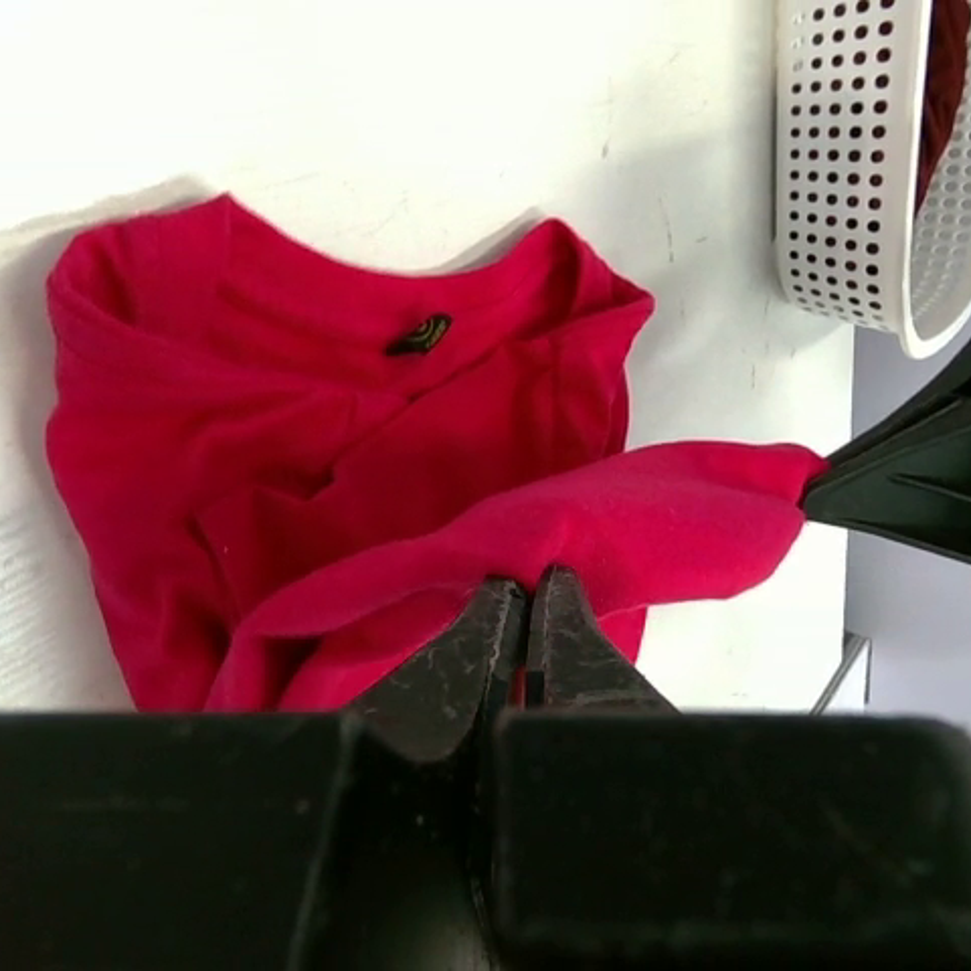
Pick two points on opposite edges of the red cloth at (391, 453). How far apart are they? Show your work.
Actual span: about 24.1 cm
Opposite edges: (49, 453), (812, 453)
Span in pixels = 812 - 49 = 763 px
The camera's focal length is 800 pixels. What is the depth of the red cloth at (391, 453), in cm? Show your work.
Depth = focal length * actual span / span in pixels = 800 * 24.1 / 763 = 25.3 cm
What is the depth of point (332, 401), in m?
0.233
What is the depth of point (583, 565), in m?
0.155
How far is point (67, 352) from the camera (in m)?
0.176
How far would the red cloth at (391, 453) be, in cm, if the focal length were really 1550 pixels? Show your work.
Depth = focal length * actual span / span in pixels = 1550 * 24.1 / 763 = 49.0 cm
